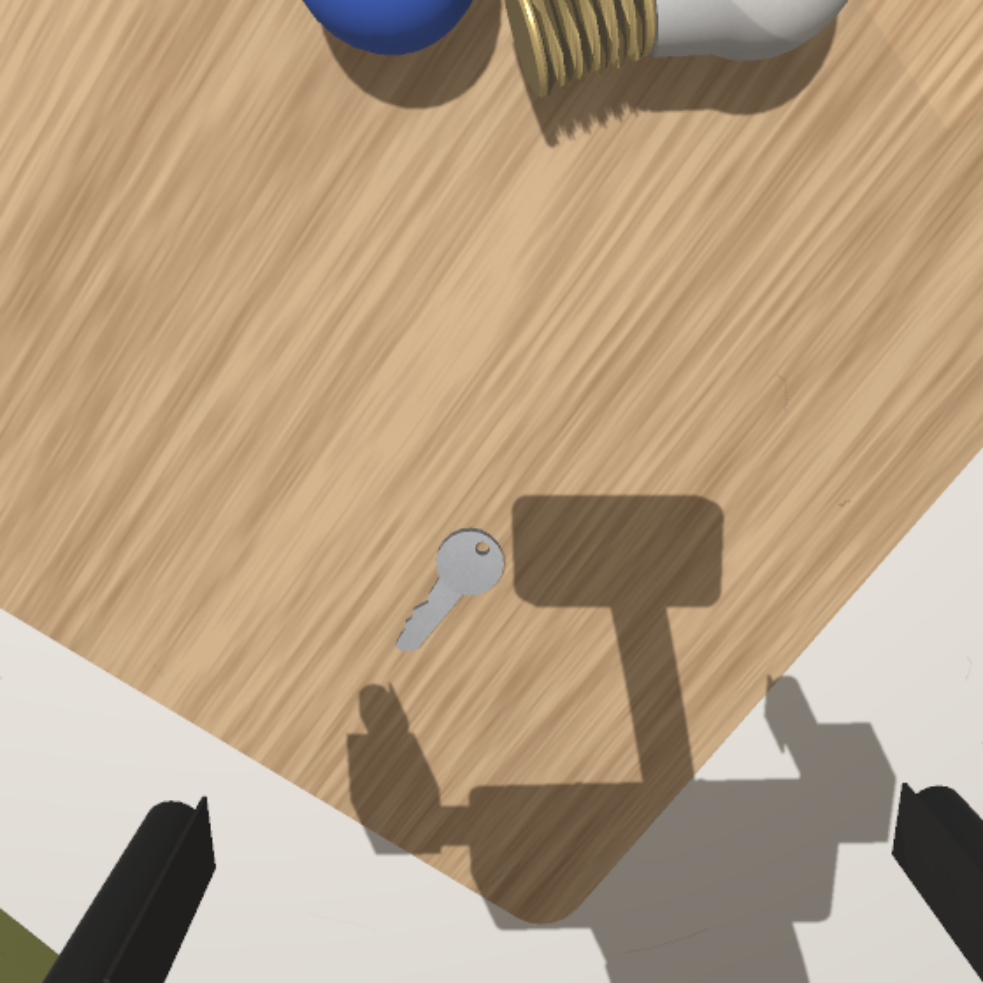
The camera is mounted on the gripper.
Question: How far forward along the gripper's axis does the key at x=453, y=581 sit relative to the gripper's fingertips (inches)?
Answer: It's 3.9 inches.

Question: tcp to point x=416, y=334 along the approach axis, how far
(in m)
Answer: Close to 0.105 metres.

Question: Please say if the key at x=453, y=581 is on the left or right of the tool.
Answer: It's left for the key at x=453, y=581.

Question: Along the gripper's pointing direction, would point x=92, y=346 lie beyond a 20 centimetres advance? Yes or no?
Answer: No.

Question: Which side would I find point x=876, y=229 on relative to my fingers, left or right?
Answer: Easy: right.

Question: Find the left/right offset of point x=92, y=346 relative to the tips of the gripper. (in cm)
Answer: It comes to 11.3 centimetres to the left.

